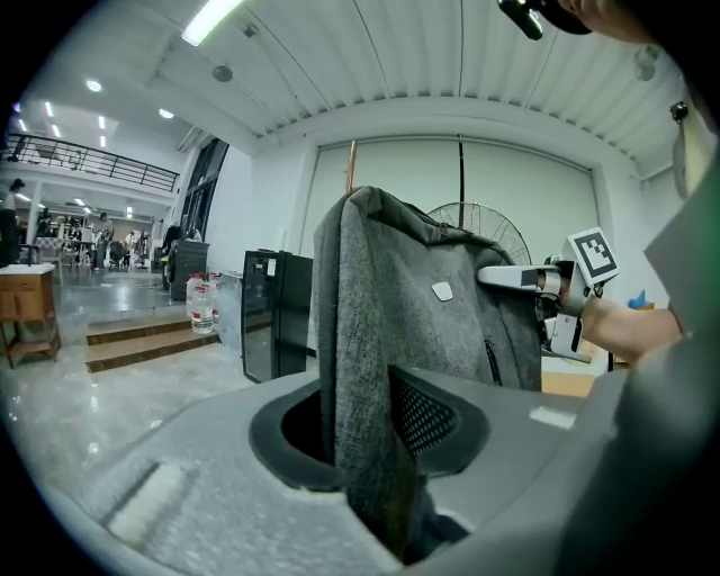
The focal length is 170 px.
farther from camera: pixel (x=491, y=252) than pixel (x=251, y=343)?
No

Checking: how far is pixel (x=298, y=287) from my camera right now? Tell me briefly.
Relative to the camera, pixel (x=298, y=287) sits at a depth of 1210 millimeters.

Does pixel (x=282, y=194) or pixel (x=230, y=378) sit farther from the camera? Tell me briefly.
Comparing pixel (x=282, y=194) with pixel (x=230, y=378), the object at greater depth is pixel (x=282, y=194).

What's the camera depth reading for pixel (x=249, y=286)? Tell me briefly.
From the lens, pixel (x=249, y=286) is about 1092 millimeters away.

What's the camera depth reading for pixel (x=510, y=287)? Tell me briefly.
From where the picture was taken, pixel (x=510, y=287) is about 167 millimeters away.

